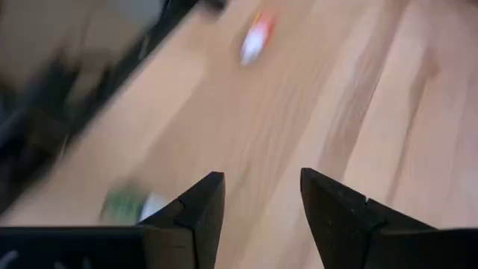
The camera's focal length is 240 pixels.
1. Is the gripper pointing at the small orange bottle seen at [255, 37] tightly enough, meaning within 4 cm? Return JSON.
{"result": false}
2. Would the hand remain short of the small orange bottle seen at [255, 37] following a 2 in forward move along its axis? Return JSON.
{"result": true}
